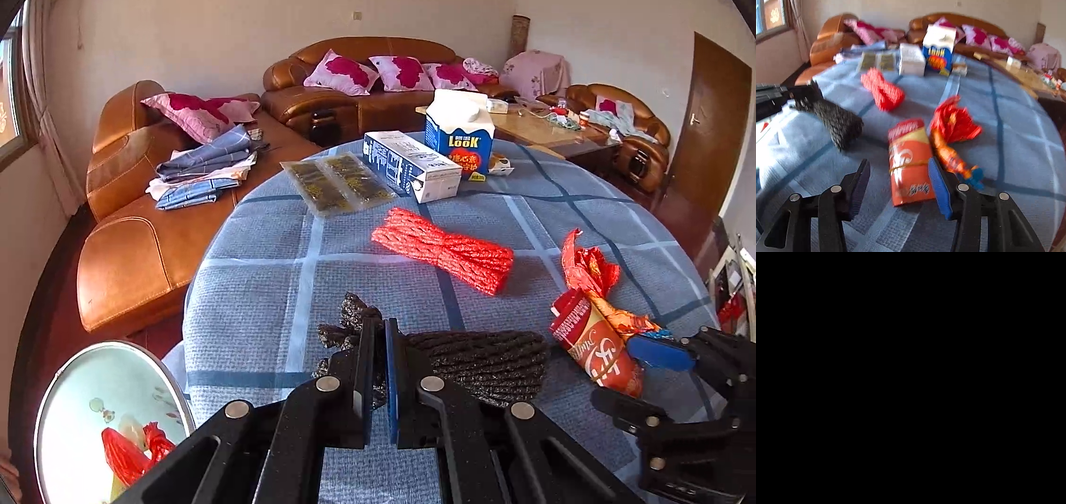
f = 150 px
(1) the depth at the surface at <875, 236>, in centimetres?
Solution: 9.0
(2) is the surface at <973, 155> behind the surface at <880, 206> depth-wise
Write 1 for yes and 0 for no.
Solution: 1
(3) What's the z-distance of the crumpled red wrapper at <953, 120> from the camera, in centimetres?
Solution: 17.1
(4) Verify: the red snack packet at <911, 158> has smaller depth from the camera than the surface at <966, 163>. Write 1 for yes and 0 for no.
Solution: 1
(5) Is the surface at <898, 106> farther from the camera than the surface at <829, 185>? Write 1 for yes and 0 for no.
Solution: 1
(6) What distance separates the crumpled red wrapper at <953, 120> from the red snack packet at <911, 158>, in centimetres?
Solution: 7.6
